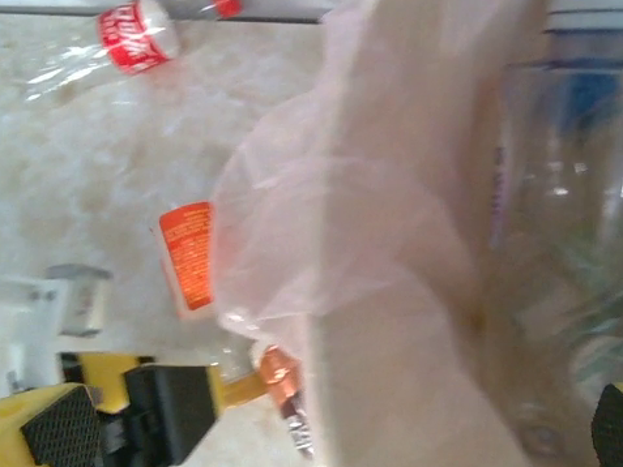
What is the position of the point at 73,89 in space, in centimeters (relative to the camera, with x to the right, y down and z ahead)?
(-25.3, -15.4, 55.6)

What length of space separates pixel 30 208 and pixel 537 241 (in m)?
0.517

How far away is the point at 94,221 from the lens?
501mm

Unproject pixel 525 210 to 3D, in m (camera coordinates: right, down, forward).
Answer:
(0.068, -0.007, 0.159)

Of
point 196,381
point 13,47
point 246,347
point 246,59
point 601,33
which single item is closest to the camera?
point 601,33

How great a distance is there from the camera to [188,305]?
0.370m

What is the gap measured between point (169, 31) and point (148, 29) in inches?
1.15

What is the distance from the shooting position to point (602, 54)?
0.139 metres

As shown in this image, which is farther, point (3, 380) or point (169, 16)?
point (169, 16)

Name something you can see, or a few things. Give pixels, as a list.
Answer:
- white-capped clear bottle [598,158]

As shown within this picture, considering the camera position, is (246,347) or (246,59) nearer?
(246,347)

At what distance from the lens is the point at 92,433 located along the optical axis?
0.319 feet

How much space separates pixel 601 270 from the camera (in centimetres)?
15.5

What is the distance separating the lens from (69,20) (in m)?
0.587

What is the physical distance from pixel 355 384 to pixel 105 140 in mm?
495

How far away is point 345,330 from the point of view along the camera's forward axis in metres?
0.095

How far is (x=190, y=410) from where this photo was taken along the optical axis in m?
0.319

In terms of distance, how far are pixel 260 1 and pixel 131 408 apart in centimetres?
37.4
